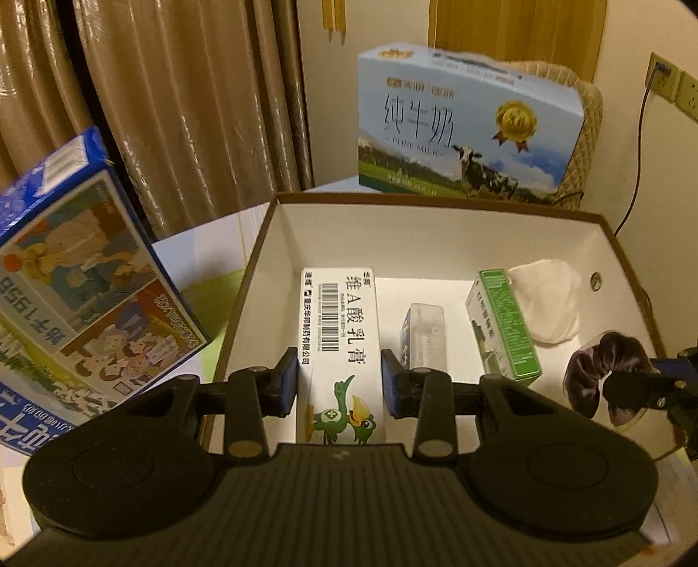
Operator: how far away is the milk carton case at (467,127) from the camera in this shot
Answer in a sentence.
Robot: The milk carton case at (467,127) sits about 32.5 cm away.
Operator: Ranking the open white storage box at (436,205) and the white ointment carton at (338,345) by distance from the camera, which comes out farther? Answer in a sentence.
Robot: The open white storage box is further.
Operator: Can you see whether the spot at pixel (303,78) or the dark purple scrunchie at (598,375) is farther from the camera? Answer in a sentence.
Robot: The spot at pixel (303,78) is deeper.
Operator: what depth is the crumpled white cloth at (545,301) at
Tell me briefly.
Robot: Depth: 27.4 cm.
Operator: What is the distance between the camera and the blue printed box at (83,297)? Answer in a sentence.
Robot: That's 18.2 cm.
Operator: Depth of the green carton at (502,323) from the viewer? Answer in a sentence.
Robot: It's roughly 25.8 cm from the lens.
